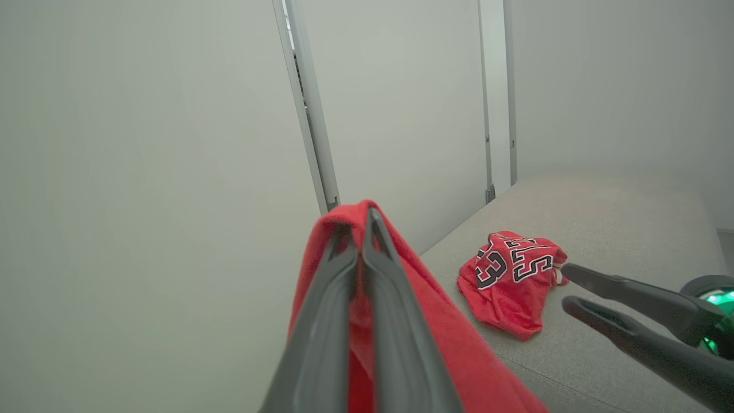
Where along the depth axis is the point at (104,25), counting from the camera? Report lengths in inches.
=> Approx. 16.6 in.
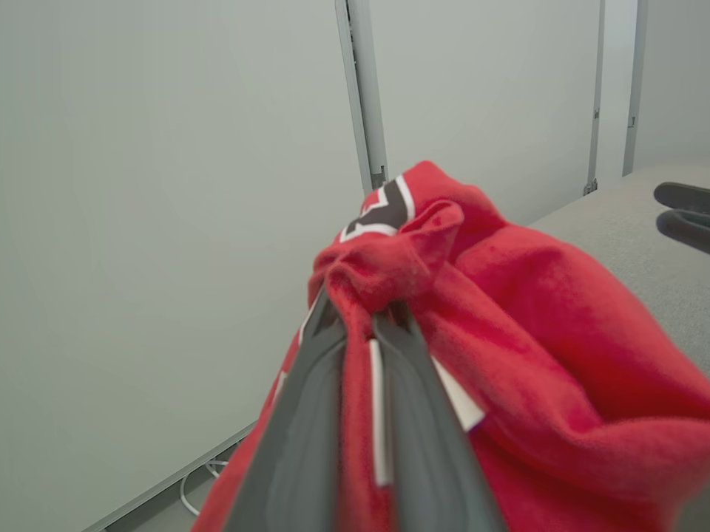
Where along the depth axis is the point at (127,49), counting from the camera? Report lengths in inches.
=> Approx. 19.2 in.
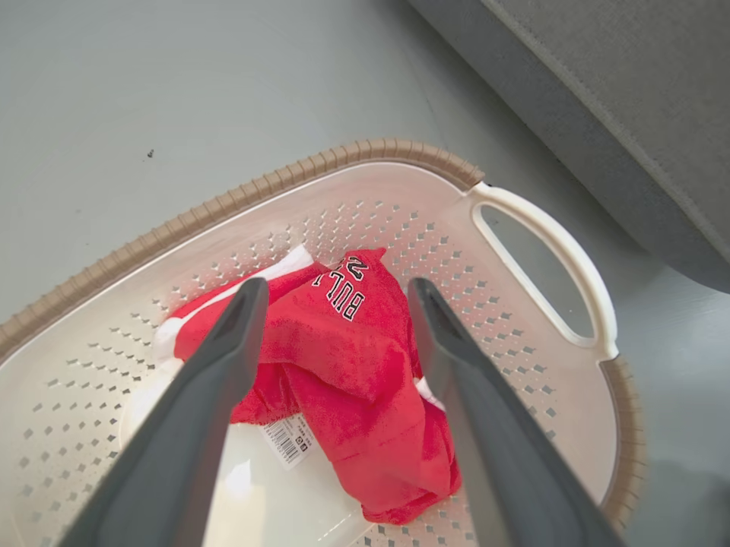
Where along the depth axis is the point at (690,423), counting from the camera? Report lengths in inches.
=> Approx. 14.7 in.
